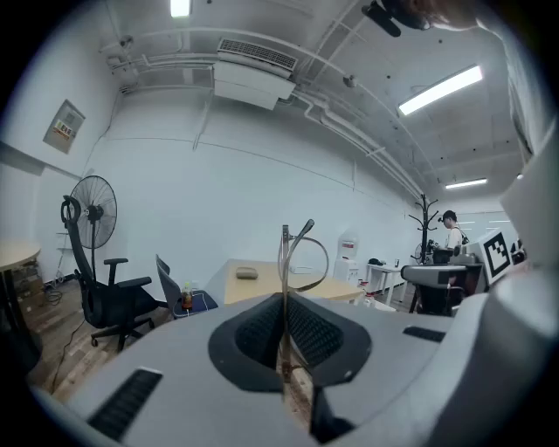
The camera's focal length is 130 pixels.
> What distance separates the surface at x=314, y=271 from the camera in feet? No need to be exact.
4
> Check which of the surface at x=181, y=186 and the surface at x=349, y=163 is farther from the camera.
surface at x=349, y=163
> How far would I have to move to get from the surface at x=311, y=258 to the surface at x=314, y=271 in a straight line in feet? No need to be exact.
2
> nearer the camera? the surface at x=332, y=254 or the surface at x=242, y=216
surface at x=242, y=216
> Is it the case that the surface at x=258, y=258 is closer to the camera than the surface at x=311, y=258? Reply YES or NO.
YES
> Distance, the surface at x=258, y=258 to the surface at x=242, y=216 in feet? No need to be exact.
2
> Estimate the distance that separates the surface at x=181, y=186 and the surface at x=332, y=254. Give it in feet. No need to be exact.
8
